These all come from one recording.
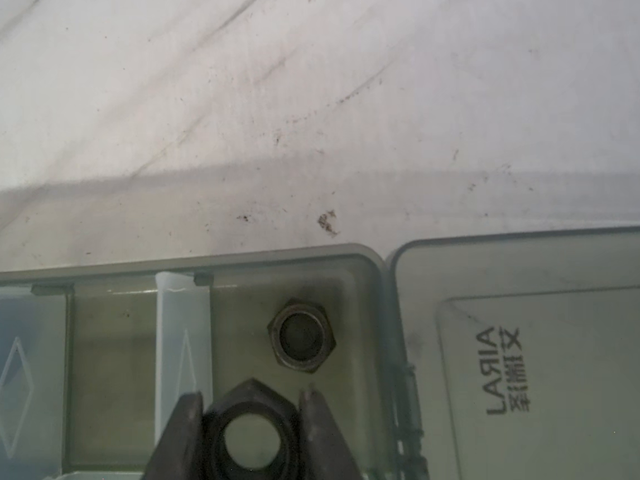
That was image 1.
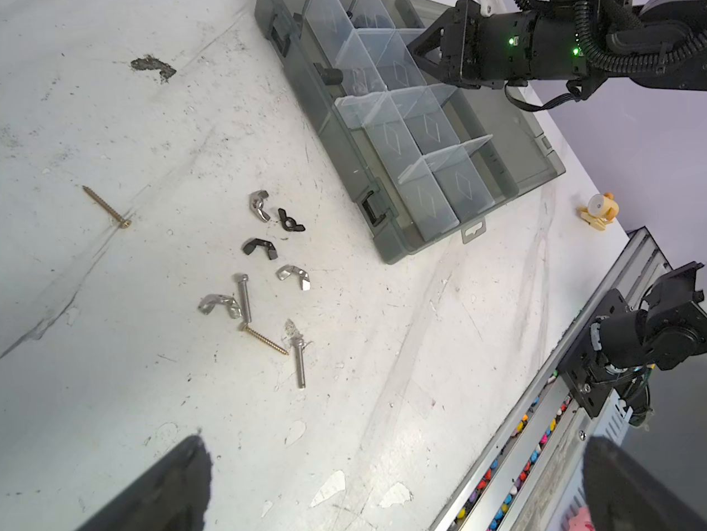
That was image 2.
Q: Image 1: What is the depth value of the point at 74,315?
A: The camera is separated from the point at 74,315 by 15.5 cm.
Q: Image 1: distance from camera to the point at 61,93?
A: Along the camera's viewing axis, the point at 61,93 is 16.9 cm out.
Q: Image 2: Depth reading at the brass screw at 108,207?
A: The brass screw at 108,207 has a depth from the camera of 29.3 cm.
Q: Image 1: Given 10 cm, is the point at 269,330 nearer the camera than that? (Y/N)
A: N
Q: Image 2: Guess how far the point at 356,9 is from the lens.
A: The point at 356,9 sits 45.0 cm from the camera.
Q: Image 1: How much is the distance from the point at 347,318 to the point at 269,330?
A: The direct distance between the point at 347,318 and the point at 269,330 works out to 3.2 cm.
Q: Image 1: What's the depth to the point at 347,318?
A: The point at 347,318 is at a depth of 15.9 cm.
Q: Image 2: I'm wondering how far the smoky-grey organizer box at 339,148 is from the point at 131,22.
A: From the point at 131,22 to the smoky-grey organizer box at 339,148 it is 20.3 cm.
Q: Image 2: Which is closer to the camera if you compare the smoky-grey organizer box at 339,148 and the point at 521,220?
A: Of the smoky-grey organizer box at 339,148 and the point at 521,220, the lower depth value goes to the smoky-grey organizer box at 339,148.
